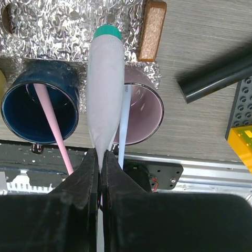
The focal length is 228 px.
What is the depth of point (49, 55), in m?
0.25
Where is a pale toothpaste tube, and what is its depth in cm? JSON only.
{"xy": [105, 89], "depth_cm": 13.3}
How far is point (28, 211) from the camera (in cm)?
3.2
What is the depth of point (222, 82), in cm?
31.2
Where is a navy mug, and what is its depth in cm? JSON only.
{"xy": [23, 110], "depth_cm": 30.3}
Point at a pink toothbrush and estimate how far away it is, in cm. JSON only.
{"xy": [52, 126], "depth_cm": 28.5}
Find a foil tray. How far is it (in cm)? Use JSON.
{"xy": [60, 26], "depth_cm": 23.1}
